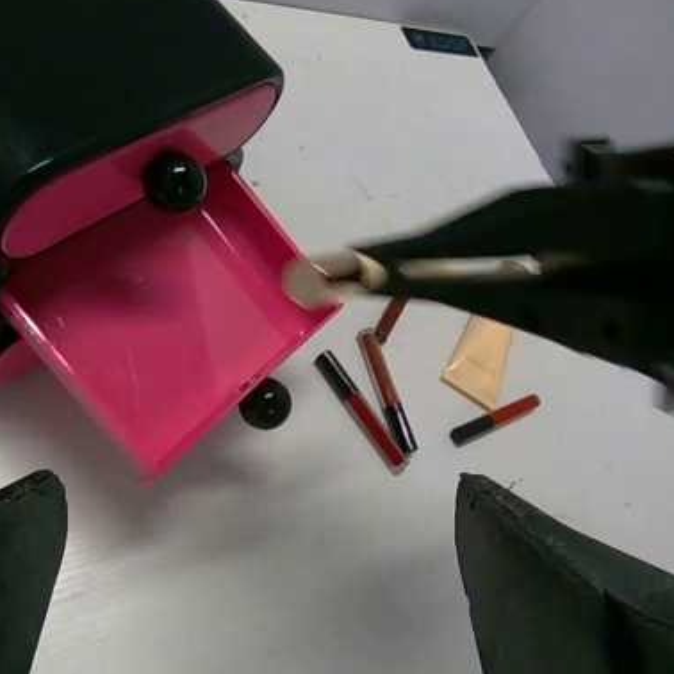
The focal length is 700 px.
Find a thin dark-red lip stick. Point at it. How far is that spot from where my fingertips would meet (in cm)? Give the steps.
Where the fingertips would meet: pixel (257, 488), depth: about 14.9 cm
Thin dark-red lip stick: pixel (328, 366), depth: about 52.0 cm
Forward = object depth - fingertip depth = 52.0 - 14.9 = 37.1 cm
Right of the fingertips: about 4.0 cm
Down from the fingertips: about -4.9 cm
Total distance = sqrt(forward^2 + right^2 + down^2) = sqrt(37.1^2 + 4.0^2 + (-4.9)^2) = 37.6 cm
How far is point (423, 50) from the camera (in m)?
0.77
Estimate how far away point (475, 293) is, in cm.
25.0
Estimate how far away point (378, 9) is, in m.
0.75
